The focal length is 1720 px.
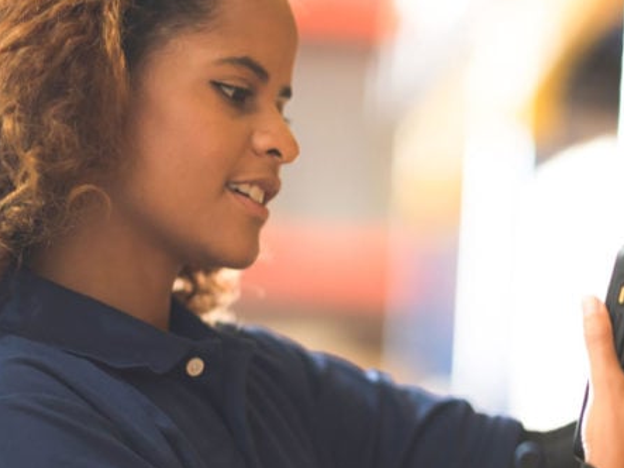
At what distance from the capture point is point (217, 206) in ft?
5.53

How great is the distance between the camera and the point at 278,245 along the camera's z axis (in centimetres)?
1459

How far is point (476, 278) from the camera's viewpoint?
6539mm

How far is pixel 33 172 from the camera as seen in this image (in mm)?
1653

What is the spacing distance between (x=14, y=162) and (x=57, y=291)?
0.14 metres

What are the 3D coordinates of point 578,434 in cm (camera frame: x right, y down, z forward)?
(25, 19, 160)

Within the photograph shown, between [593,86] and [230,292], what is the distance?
365 cm

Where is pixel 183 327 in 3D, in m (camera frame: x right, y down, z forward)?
(-0.13, 0.10, 1.83)

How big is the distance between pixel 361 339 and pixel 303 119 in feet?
7.52

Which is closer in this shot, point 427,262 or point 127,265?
point 127,265

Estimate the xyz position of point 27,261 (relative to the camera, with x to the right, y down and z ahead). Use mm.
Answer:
(-284, 28, 1745)

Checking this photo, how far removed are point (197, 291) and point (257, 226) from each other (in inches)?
15.5

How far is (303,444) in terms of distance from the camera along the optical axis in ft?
6.08

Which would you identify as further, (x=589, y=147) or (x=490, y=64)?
(x=490, y=64)

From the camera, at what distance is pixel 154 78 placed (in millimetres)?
1709

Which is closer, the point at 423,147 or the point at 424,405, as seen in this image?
the point at 424,405

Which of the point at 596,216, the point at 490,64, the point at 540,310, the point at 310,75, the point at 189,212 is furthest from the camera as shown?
the point at 310,75

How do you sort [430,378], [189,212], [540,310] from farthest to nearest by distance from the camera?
[430,378] > [540,310] > [189,212]

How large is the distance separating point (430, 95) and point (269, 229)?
228 inches

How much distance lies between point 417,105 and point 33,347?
7587 mm

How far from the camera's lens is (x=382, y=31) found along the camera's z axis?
15.2 meters

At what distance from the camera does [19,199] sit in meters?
1.67

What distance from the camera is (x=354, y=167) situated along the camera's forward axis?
54.5ft
